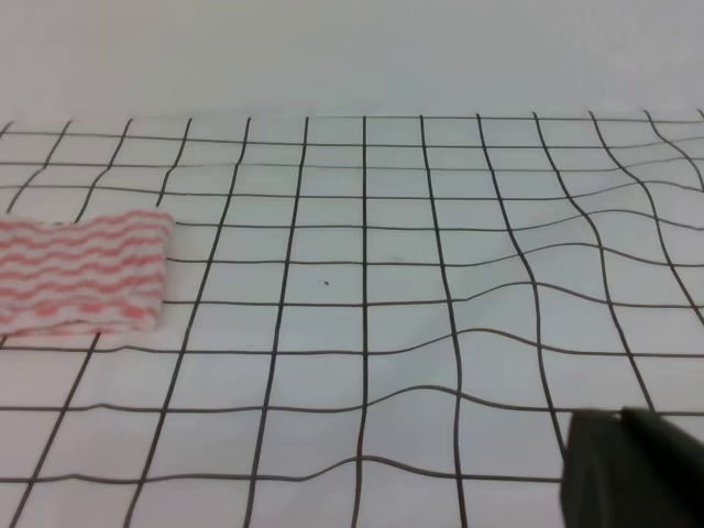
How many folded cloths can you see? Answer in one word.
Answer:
One
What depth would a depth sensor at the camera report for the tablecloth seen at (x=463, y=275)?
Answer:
approximately 40.1 centimeters
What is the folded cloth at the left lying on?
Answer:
A checked tablecloth
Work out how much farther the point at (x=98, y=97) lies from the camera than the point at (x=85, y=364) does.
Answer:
approximately 19.4 centimeters
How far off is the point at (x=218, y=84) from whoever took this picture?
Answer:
approximately 53.2 centimeters
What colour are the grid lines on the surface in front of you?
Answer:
Black
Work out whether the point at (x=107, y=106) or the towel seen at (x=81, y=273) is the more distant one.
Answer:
the point at (x=107, y=106)
